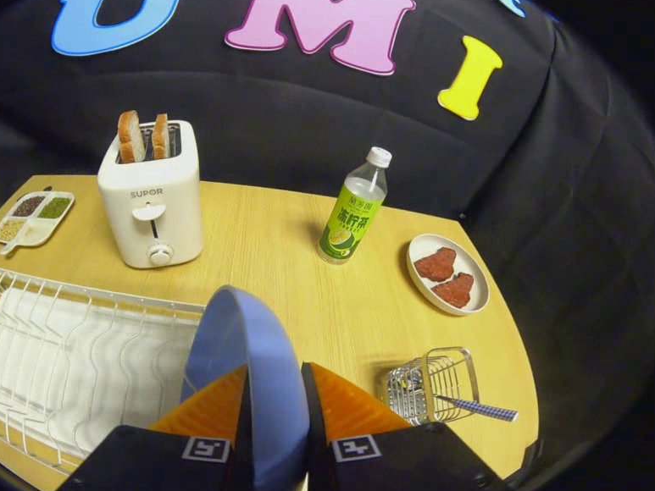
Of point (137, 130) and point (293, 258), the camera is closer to point (137, 130).
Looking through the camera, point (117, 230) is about 25.7 cm away.
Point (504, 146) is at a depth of 70.7 cm.
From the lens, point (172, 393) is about 20.9 cm away.
